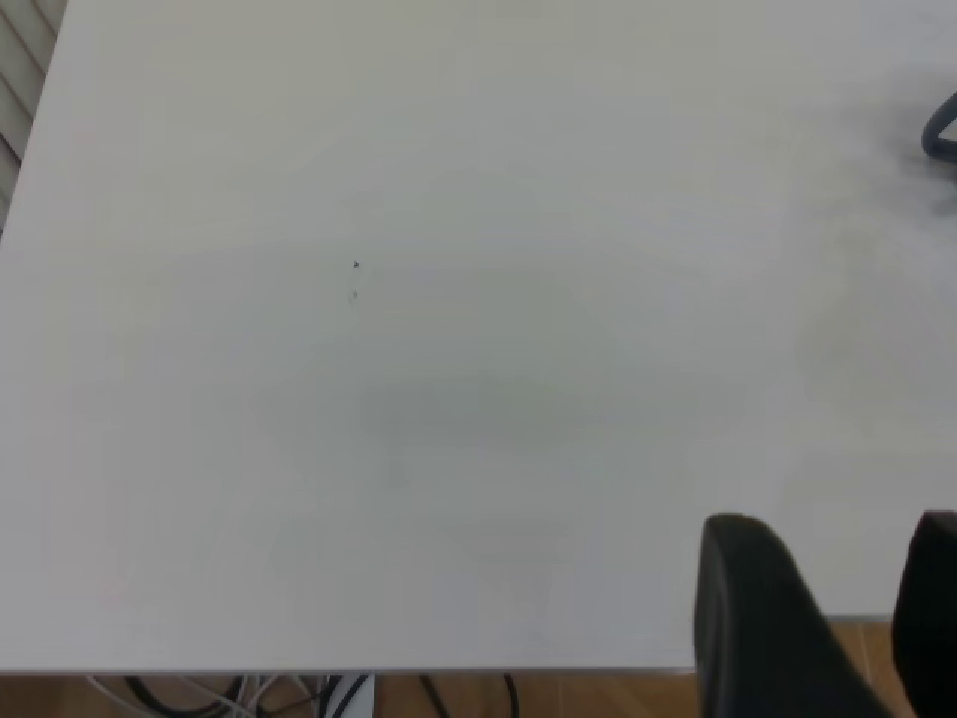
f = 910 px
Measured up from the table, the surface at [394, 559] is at 0.0 cm.
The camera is 45.9 cm above the table.
